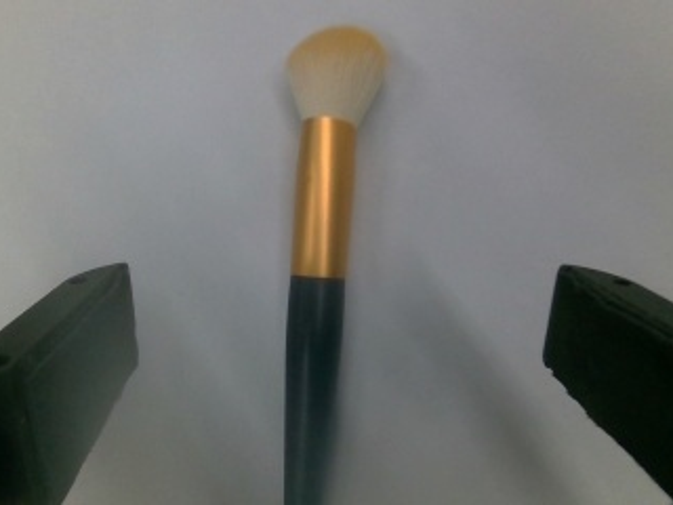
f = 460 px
### Please estimate how far the brush @ (320, 261) lies from the point at (97, 478).
About 4.0 inches.

### The point at (570, 190) closer than the brush @ (320, 261)?
No.

### Which is further into the scene, the point at (354, 411) or the point at (13, 474)?
The point at (354, 411).

### Estimate depth: the point at (356, 436).
About 5.7 inches.

### Compute the depth of the point at (274, 173) in camera coordinates.
About 5.9 inches.

### Kindly provide the distance between the point at (570, 190) and the point at (274, 173).
About 3.8 inches.

### Taking depth into account, what's the distance between the point at (261, 291) and the point at (354, 411)?
About 1.9 inches.

### Please tell me the depth of the point at (261, 291) as seen from the camera.
About 5.8 inches.

